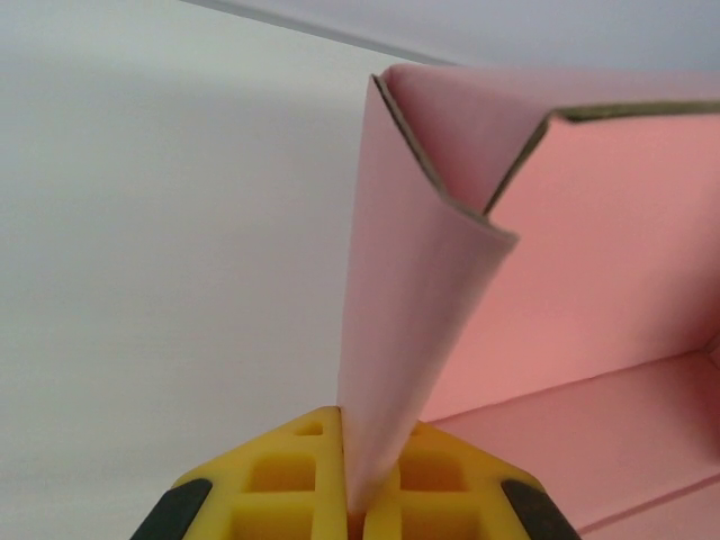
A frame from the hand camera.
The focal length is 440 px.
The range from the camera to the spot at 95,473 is 22.7 cm.
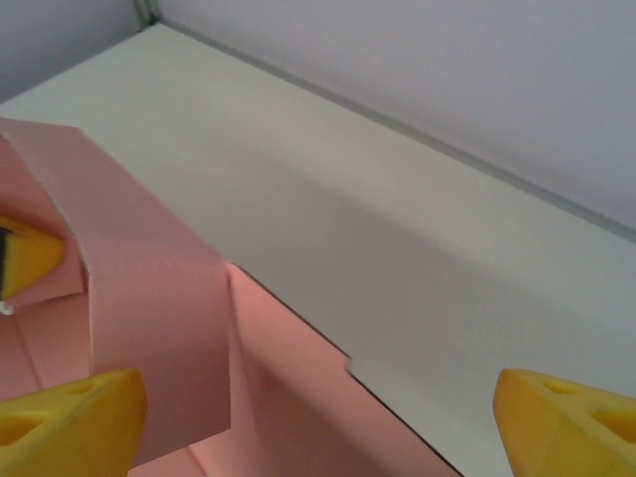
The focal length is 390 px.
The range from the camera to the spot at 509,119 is 48.5 cm.
